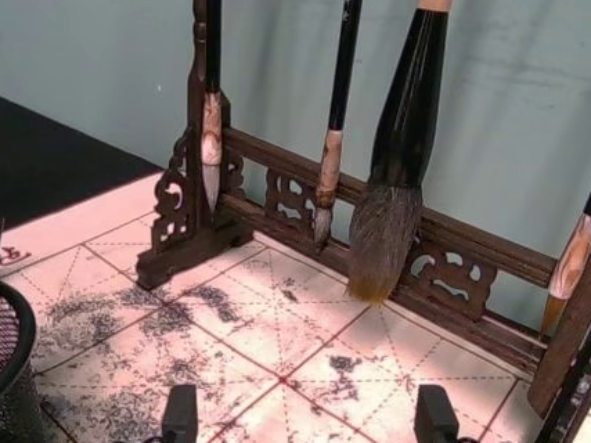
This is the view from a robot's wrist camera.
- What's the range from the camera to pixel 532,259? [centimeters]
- 23.4 cm
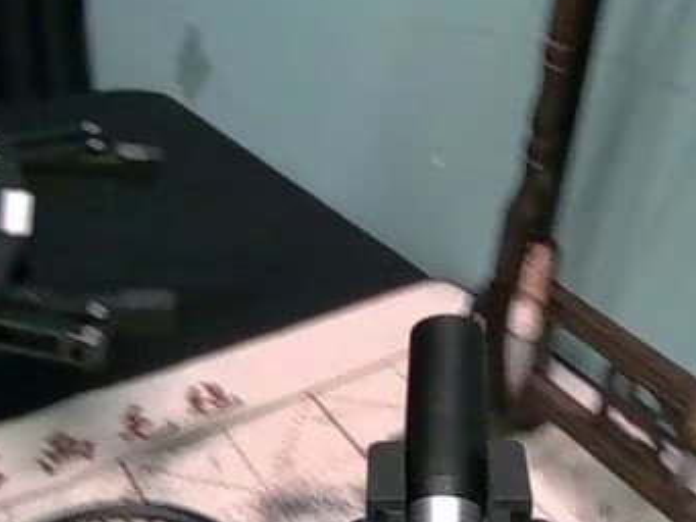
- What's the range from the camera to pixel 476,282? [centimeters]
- 51.4 cm
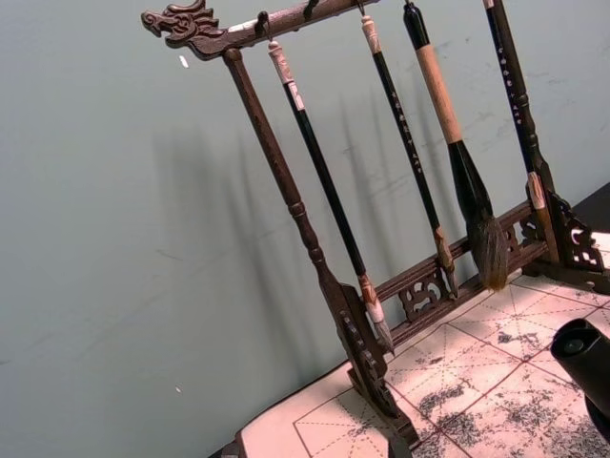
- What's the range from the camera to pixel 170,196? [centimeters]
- 45.6 cm
